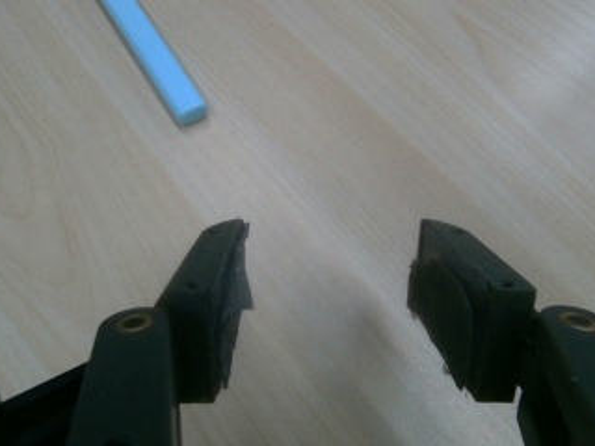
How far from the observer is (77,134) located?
156 millimetres

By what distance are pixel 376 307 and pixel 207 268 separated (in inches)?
2.92

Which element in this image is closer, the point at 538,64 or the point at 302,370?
the point at 302,370

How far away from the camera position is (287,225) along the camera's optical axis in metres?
0.145

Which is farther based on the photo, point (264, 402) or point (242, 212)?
point (242, 212)

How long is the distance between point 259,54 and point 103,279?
0.113m

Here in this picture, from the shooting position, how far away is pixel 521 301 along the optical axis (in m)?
0.068

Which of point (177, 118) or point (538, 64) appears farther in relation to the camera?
point (538, 64)

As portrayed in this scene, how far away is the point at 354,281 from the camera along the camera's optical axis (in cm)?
13.7

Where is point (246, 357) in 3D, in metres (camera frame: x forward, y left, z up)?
(0.126, 0.016, -0.042)

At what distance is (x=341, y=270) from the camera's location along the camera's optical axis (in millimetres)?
139

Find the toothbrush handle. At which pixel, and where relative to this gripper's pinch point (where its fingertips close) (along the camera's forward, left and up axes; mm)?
(153,60), offset (51, 67, 75)

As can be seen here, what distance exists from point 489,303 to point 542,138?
0.413 ft

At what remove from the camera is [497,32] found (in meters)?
0.188

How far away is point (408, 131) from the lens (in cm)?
16.3

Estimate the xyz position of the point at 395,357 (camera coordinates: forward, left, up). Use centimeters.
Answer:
(12.8, -3.1, -4.3)

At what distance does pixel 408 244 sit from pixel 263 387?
0.069 m

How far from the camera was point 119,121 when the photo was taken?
0.159m
